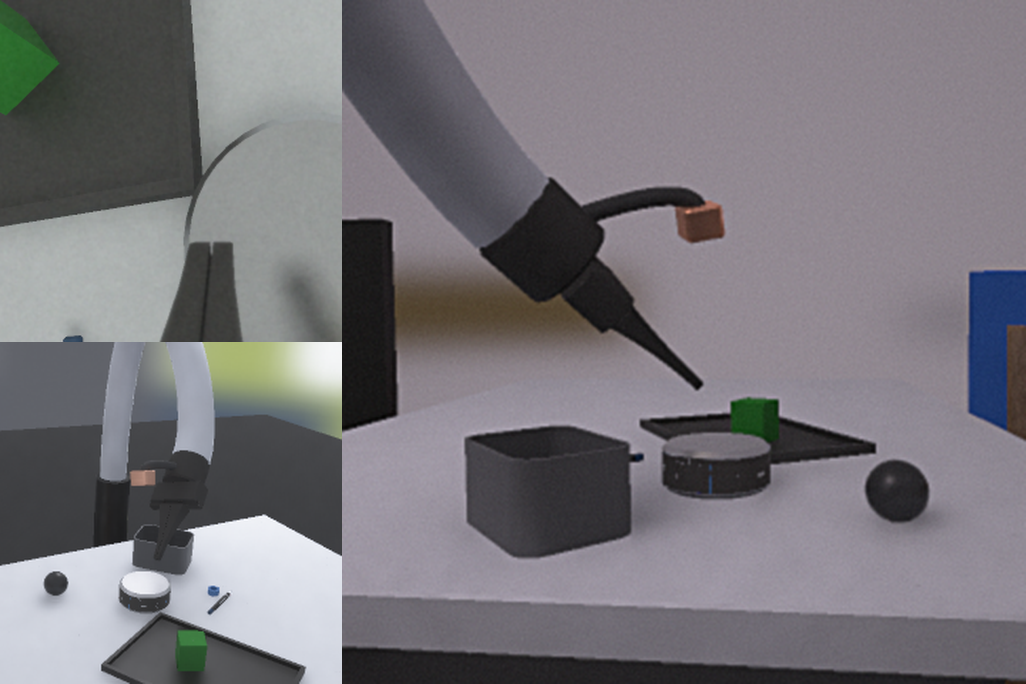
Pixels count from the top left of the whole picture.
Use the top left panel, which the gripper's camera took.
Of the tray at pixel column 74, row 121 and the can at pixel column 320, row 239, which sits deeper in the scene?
the tray
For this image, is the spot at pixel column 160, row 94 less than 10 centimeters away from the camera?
no
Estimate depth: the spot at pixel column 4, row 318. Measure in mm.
236 millimeters
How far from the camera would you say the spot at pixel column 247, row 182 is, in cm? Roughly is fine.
16 centimeters
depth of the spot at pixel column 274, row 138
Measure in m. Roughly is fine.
0.16 meters
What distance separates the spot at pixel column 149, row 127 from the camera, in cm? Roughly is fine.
22 centimeters
